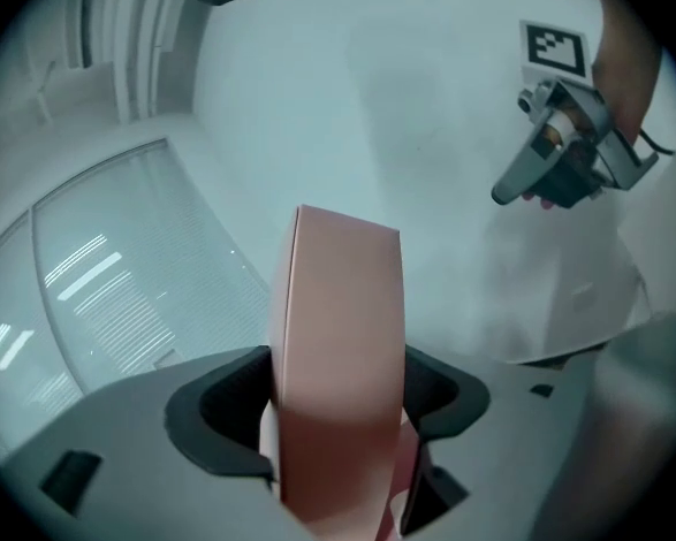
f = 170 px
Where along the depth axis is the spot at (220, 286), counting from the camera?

~29.7 inches.

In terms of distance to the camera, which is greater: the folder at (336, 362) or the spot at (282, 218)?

The spot at (282, 218).

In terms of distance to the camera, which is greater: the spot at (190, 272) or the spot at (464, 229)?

The spot at (190, 272).

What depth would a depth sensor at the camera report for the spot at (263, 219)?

~37.7 inches.

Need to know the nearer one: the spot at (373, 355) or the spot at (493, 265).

The spot at (373, 355).

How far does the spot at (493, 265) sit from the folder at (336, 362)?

~25.3 inches.

